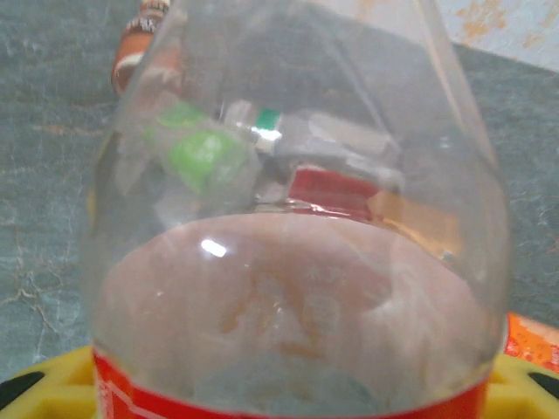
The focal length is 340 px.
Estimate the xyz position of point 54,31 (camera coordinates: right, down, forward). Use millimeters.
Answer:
(-268, -205, 396)

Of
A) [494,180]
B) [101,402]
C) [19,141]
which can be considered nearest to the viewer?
[101,402]

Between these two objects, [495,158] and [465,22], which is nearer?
[495,158]

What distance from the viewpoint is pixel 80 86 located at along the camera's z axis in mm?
364

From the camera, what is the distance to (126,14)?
16.57 inches

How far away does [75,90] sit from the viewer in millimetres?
362

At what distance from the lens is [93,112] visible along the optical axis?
351mm

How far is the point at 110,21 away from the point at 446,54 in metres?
0.428

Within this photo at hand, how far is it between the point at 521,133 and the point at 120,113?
45.0cm

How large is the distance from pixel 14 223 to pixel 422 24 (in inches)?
20.43

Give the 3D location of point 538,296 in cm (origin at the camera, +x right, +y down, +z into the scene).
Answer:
(23.5, 8.3, 31.1)

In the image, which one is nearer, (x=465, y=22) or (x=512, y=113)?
(x=512, y=113)

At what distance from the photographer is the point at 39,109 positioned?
34.6 cm

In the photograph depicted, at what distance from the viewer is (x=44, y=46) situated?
38.4 centimetres

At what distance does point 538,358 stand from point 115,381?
274mm

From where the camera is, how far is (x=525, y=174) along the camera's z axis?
1.222 ft

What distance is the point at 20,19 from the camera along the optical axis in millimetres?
399
